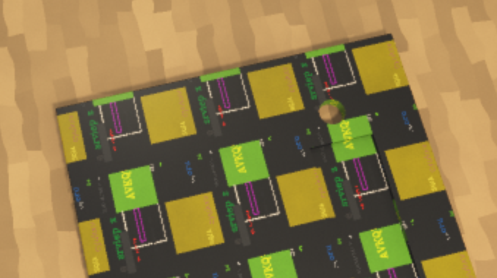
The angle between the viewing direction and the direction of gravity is 17°.
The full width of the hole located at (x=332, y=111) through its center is 1.3 cm.
